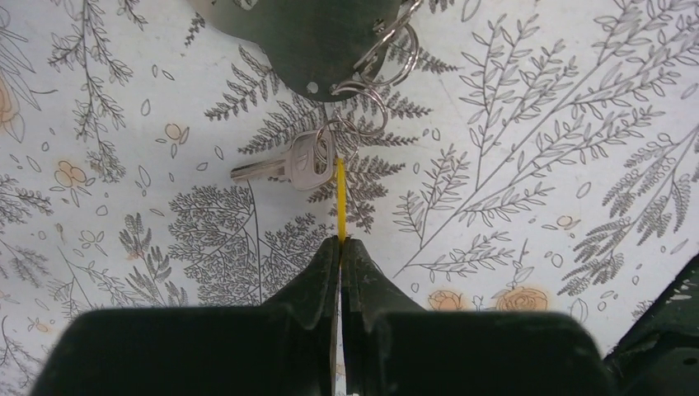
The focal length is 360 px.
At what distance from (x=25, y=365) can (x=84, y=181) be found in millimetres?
220

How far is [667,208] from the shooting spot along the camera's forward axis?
150mm

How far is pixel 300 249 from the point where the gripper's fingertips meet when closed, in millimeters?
43

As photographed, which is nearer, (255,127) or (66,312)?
(255,127)

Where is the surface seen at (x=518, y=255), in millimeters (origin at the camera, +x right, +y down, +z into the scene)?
(81, 26, 172)

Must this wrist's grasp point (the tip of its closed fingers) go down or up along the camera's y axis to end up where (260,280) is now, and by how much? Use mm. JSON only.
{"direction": "down", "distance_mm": 26}

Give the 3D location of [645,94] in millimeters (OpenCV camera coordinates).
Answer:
(107, -39, 127)

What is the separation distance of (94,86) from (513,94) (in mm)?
171

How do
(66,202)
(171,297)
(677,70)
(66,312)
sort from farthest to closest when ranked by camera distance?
(66,312) > (171,297) > (66,202) > (677,70)

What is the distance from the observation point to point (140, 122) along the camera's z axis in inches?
6.10

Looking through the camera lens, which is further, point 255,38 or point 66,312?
point 66,312

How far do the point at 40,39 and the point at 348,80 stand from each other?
124 millimetres

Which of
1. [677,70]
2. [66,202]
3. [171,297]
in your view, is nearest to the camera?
[677,70]

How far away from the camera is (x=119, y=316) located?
33 millimetres

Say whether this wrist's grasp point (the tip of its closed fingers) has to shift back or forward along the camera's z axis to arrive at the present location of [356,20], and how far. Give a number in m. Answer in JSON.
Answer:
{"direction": "back", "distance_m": 0.026}

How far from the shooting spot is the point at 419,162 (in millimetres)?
151

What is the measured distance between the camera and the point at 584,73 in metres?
0.125

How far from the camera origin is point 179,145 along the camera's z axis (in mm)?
159

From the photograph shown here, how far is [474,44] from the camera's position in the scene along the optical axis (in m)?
0.124

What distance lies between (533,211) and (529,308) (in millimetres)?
64

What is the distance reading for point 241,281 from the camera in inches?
8.00

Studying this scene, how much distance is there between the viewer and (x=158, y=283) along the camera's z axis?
0.211m

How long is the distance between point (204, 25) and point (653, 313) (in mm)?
250

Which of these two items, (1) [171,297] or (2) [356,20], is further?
(1) [171,297]

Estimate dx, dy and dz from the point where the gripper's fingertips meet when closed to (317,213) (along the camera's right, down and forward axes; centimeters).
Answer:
(-1.4, -1.3, 2.2)

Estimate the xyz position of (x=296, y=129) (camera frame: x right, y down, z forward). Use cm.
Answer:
(-2.3, -3.0, 14.9)
